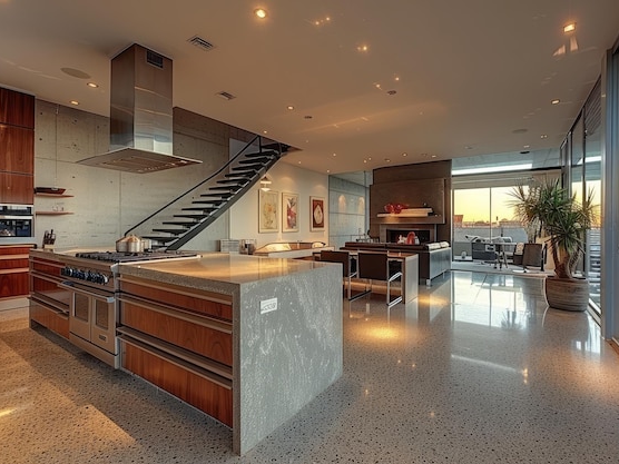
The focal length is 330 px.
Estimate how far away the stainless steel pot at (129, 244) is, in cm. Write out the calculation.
Edge pixels: (115, 244), (143, 244)
Physical span ~ 28.3 cm
Span in pixels = 143 - 115 = 28 px
Depth = focal length * physical span / span in pixels = 330 * 28.3 / 28 = 333.5 cm
